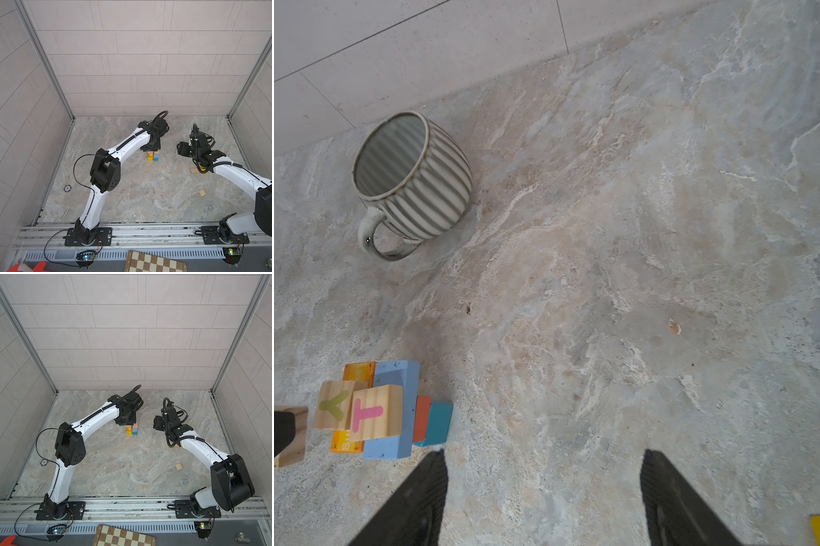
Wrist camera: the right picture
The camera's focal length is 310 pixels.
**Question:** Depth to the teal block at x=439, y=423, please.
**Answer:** 24.7 cm

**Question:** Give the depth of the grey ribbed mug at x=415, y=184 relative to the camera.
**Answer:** 25.4 cm

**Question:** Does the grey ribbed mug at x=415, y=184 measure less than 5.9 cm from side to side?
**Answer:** no

